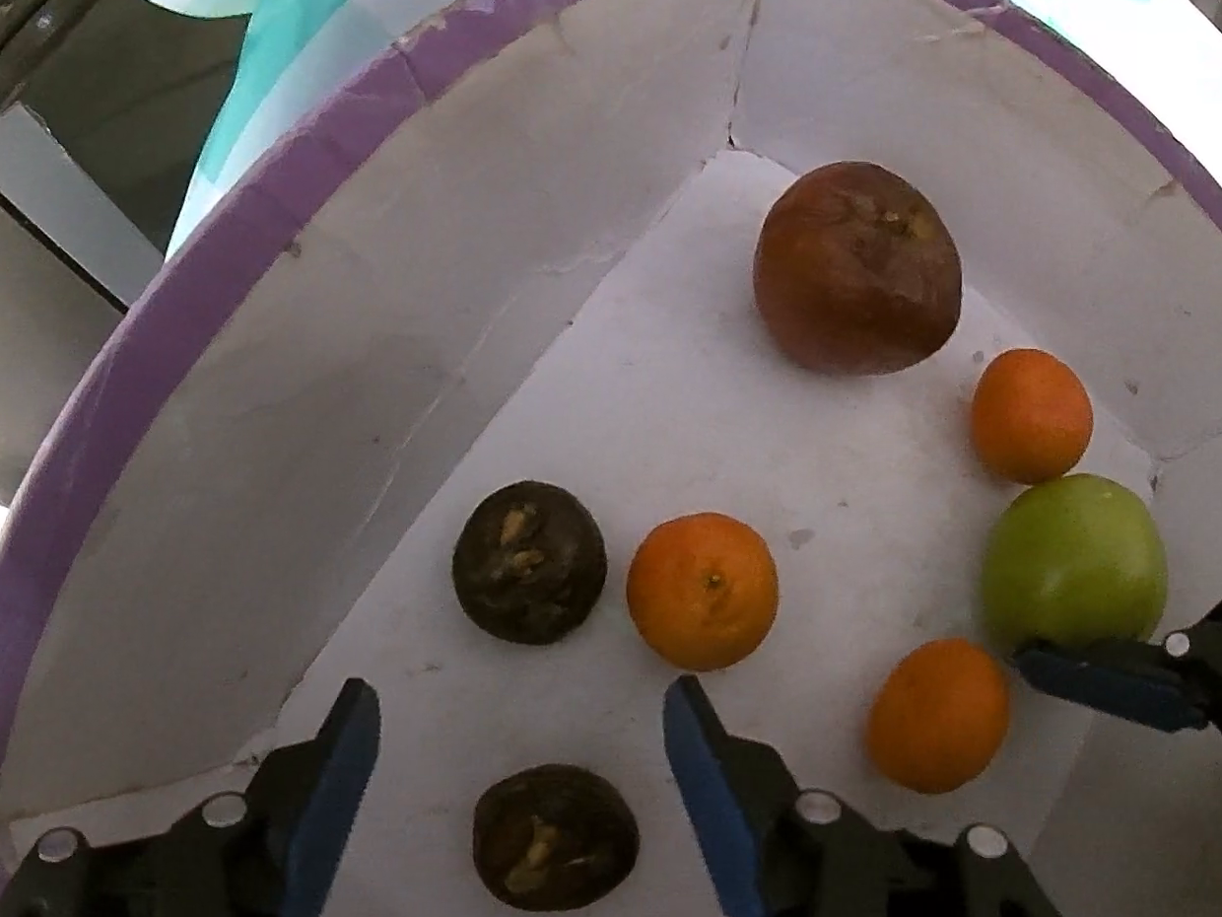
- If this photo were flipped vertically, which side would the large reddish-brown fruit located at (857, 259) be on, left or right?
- Right.
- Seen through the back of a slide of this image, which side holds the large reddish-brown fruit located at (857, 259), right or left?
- Left.
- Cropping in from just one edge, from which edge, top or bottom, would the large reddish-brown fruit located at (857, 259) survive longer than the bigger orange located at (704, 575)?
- Bottom.
